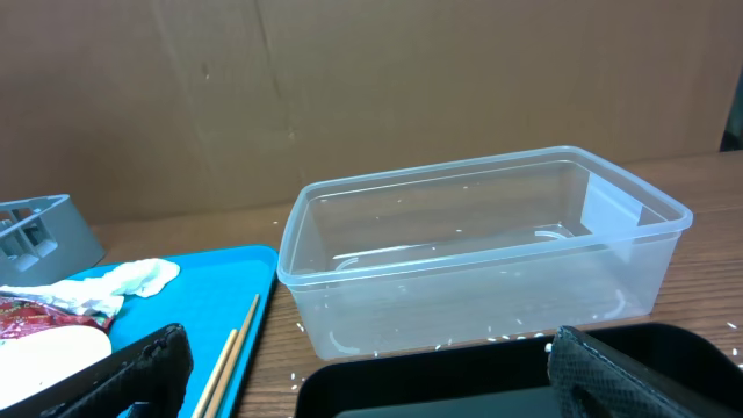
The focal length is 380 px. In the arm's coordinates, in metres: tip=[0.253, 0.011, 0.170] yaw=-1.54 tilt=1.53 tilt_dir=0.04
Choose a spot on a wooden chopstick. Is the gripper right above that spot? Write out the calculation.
Wooden chopstick: at (236, 350)
Where the gripper would land: below the picture
Offset right in the picture ≈ -0.151 m
Offset up in the picture ≈ 0.178 m
Picture right, in the arm's axes = (cos(yaw), sin(yaw)) = (cos(-1.54), sin(-1.54)) = (0.031, -1.000)
Picture up, in the arm's axes = (-sin(yaw), cos(yaw)) = (1.000, 0.031)
Move = offset right · picture right + offset up · picture up = -0.151 · (0.031, -1.000) + 0.178 · (1.000, 0.031) = (0.173, 0.157) m
Goal = tip + move = (0.253, 0.011) + (0.173, 0.157) = (0.426, 0.168) m
Distance to move = √(0.173² + 0.157²) = 0.234 m
Lined up (within 0.02 m)? 0.234 ≥ 0.02, so no
